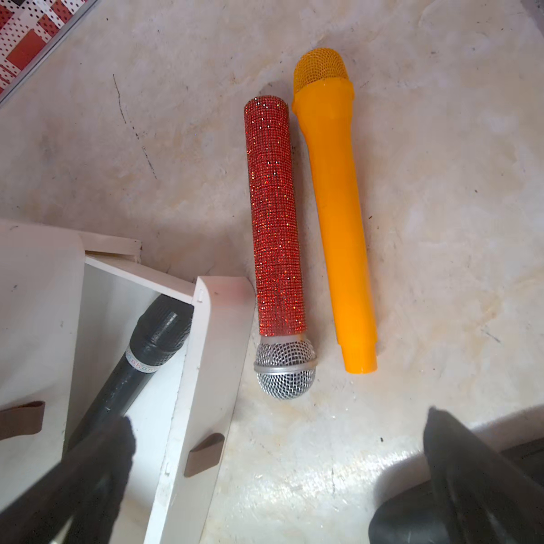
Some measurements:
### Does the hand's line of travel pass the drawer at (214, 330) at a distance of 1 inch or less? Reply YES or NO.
NO

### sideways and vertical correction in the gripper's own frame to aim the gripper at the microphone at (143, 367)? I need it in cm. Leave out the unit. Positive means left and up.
12.5, -11.8

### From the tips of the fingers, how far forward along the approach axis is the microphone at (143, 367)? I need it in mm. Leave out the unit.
152

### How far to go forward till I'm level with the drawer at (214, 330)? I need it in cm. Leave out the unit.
13.2

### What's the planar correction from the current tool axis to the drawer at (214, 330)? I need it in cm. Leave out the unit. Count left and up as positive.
5.0, -6.1

